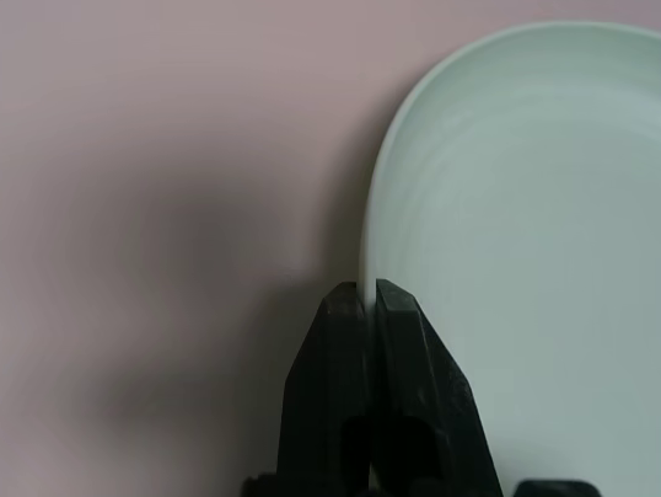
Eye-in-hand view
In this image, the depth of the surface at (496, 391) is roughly 0.131 m.
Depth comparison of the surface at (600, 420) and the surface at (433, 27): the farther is the surface at (433, 27).
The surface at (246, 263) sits 0.142 m from the camera.
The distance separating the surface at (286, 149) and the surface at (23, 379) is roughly 0.098 m.
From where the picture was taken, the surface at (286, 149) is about 0.151 m away.
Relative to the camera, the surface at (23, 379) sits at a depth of 0.126 m.
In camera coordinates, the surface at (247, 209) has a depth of 0.145 m.
